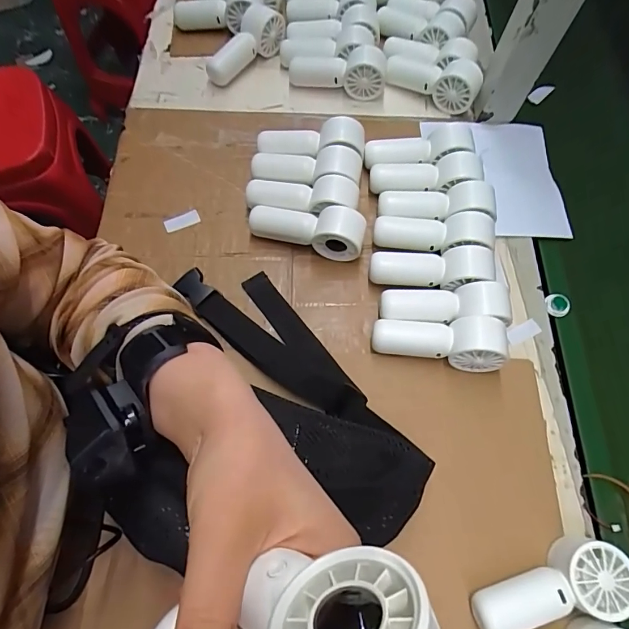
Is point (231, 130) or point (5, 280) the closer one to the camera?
point (5, 280)

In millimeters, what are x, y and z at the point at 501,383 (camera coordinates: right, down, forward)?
(164, 61, 362)

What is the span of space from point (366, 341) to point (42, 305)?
0.252 meters

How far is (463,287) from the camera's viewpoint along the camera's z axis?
0.361m

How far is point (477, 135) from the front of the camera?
1.495 feet

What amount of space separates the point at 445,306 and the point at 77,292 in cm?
28.8

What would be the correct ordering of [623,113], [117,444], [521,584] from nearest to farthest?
[117,444], [521,584], [623,113]

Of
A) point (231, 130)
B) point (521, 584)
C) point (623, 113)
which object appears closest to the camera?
point (521, 584)

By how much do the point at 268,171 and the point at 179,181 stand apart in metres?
0.103

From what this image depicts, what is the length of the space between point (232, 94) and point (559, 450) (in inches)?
19.68

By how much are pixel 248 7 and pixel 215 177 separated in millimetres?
230

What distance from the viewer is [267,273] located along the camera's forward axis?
0.399 m

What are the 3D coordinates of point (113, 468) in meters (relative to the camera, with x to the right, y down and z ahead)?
(-0.105, 0.080, 0.215)

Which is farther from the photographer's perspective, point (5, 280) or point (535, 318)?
point (535, 318)

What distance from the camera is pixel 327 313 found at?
0.387 metres

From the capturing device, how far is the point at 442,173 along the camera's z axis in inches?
16.12

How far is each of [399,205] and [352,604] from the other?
34.8 cm

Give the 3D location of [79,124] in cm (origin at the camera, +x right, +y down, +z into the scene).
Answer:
(-54.5, -43.9, 95.5)

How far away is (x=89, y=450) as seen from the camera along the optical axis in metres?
0.208

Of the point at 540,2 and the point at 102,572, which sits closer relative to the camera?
the point at 102,572

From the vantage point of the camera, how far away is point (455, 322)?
35.5 centimetres

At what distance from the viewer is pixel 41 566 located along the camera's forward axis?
8.98 inches

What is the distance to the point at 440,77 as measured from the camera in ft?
1.567
